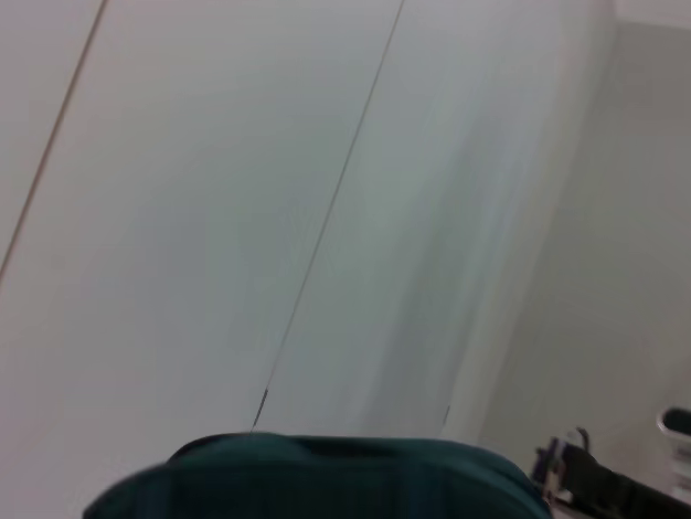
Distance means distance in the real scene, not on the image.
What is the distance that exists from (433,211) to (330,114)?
1.089 ft

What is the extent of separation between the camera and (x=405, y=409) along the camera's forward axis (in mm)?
1128

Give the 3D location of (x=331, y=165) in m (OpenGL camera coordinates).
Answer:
(-0.015, 0.103, -0.731)

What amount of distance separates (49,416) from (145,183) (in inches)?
7.53

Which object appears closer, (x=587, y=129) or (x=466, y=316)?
(x=466, y=316)

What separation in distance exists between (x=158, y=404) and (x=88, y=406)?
8.2cm

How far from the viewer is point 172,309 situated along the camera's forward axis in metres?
0.59

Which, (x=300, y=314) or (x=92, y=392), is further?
(x=300, y=314)

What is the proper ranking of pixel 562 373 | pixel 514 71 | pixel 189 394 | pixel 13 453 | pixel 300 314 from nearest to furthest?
pixel 13 453, pixel 189 394, pixel 300 314, pixel 514 71, pixel 562 373

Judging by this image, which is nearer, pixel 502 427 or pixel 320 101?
pixel 320 101

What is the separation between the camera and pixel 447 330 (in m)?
1.19

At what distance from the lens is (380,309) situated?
941mm

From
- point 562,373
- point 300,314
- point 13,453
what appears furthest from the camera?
point 562,373

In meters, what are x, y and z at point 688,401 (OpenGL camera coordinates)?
(0.709, -0.294, -1.411)

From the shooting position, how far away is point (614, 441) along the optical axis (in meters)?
1.44

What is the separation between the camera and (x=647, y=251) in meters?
1.52

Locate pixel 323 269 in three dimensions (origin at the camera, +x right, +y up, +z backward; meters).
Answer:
(-0.025, -0.012, -0.781)

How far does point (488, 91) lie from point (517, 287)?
0.57m

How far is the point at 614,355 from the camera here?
1.49 meters

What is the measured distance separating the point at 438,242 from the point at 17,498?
27.33 inches

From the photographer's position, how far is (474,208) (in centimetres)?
112.8

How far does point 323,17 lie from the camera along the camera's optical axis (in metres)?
0.65

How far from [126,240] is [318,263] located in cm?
28.2
